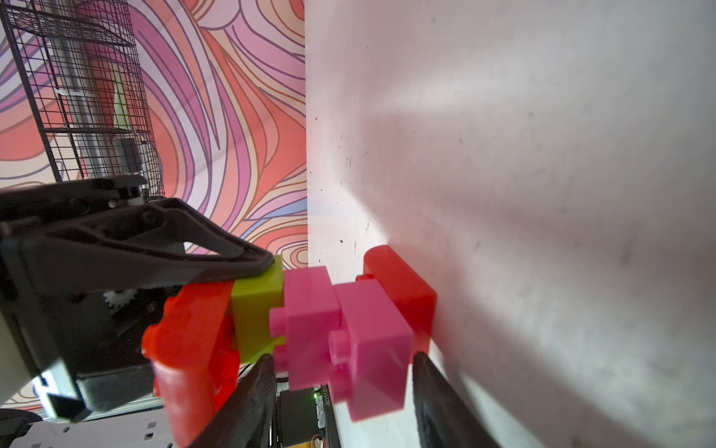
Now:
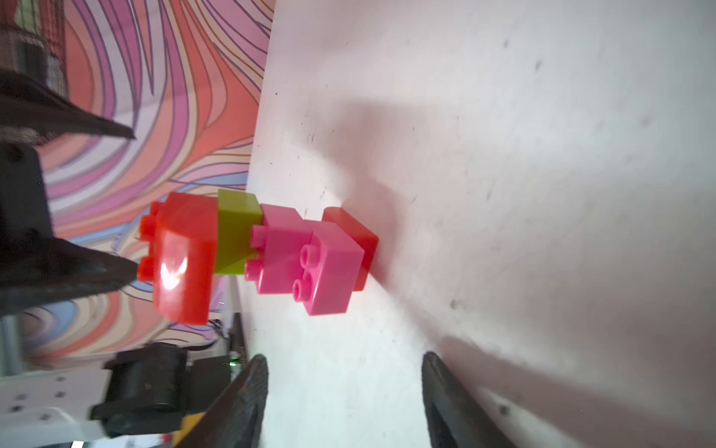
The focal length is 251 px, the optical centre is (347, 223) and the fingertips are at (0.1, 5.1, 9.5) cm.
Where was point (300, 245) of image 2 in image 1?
[327, 329]
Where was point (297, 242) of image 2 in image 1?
[325, 323]
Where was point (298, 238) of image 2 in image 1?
[324, 318]
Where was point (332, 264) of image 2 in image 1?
[365, 360]
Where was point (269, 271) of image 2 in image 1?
[297, 363]
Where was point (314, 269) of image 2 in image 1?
[348, 362]
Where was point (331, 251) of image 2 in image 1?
[362, 343]
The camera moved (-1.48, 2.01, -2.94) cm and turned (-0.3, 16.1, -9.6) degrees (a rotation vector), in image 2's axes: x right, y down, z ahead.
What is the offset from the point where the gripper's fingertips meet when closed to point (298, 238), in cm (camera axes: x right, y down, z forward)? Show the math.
In image 1: (324, 318)
Lens distortion: small
Without the rotation = (324, 318) rotated by (0.3, -16.1, 9.6) degrees = (232, 312)
Parallax in y = 312 − 238 = 74 px
Pixels from centre = 312 − 223 = 89 px
Depth = (focal length × move down − pixels from centre × move ahead) / parallax = (251 × 2.01 − 89 × (-2.94)) / 74 = (504.51 − (-261.66)) / 74 = 766.17 / 74 = 10.4 cm
Right of the camera = (x − centre x) × depth / focal length = (298 − 347) × 10.4 / 251 = -2.0 cm
Down from the camera = (y − centre y) × depth / focal length = (238 − 223) × 10.4 / 251 = 0.6 cm
From the fingertips = (right, down, depth) − fingertips = (-2.0, 0.6, 10.4) − (0.1, 5.1, 9.5) = (-2.1, -4.5, 0.9) cm
Is that point where the fingertips would close? no
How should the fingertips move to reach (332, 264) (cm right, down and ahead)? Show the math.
In image 1: (365, 360)
Lens distortion: small
Without the rotation = (365, 360) rotated by (0.3, -16.1, 9.6) degrees = (270, 358)
Parallax in y = 358 − 264 = 94 px
Pixels from centre = 358 − 223 = 135 px
Depth = (focal length × move down − pixels from centre × move ahead) / parallax = (251 × 2.01 − 135 × (-2.94)) / 94 = (504.51 − (-396.9)) / 94 = 901.41 / 94 = 9.6 cm
Right of the camera = (x − centre x) × depth / focal length = (332 − 347) × 9.6 / 251 = -0.6 cm
Down from the camera = (y − centre y) × depth / focal length = (264 − 223) × 9.6 / 251 = 1.6 cm
From the fingertips = (right, down, depth) − fingertips = (-0.6, 1.6, 9.6) − (0.1, 5.1, 9.5) = (-0.7, -3.5, 0.1) cm
Is that point where the fingertips would close? no
